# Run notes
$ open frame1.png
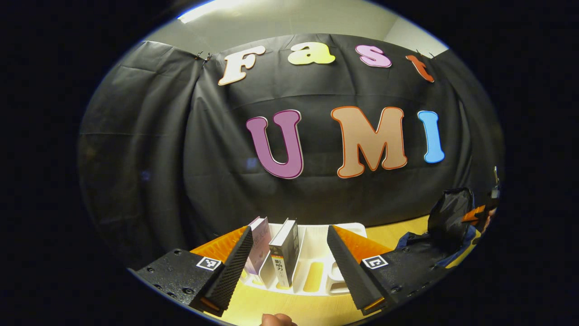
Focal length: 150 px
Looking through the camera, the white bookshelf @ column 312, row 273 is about 34.4 cm away.
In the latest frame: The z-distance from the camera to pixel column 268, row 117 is 61.5 cm.
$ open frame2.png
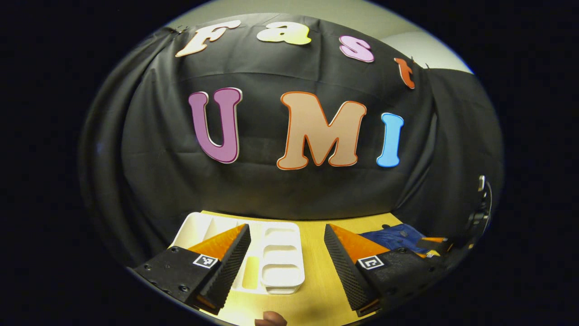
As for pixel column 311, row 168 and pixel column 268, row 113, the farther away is pixel column 311, row 168.
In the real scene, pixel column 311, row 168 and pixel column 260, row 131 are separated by 25.1 cm, point to point.
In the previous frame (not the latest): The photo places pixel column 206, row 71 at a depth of 66.1 cm.
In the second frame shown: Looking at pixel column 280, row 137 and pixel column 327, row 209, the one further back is pixel column 327, row 209.
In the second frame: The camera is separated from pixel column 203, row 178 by 55.4 cm.
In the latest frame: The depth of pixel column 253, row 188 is 57.8 cm.
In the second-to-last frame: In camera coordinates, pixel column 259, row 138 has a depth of 62.8 cm.
